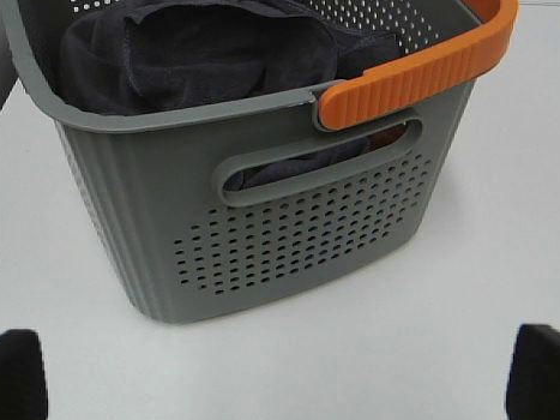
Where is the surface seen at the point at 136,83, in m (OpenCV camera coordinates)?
(-0.100, -0.088, 0.413)

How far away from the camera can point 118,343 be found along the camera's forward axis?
396mm

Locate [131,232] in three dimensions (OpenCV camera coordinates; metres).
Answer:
(-0.080, 0.012, 0.319)

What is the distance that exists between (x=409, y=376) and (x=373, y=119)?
17.8cm

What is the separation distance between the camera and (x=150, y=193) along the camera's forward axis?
292 mm

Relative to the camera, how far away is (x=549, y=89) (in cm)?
58.8

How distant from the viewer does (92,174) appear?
0.290 metres

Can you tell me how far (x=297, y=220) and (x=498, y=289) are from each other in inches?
6.94

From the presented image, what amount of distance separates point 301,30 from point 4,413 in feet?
1.229

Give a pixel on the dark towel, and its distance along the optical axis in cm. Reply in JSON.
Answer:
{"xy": [202, 49], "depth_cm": 44.2}

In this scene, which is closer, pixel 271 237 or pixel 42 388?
pixel 42 388

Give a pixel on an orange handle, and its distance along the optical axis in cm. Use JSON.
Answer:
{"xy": [435, 66], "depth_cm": 29.1}

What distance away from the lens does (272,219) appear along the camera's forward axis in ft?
1.106

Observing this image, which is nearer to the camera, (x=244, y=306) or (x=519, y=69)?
(x=244, y=306)

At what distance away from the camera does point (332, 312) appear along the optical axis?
1.361ft

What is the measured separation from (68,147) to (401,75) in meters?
0.168

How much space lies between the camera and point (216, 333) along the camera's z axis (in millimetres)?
402

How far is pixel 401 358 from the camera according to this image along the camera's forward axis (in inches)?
15.48

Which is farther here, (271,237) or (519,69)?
(519,69)

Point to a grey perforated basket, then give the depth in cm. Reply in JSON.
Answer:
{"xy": [291, 228], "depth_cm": 35.2}
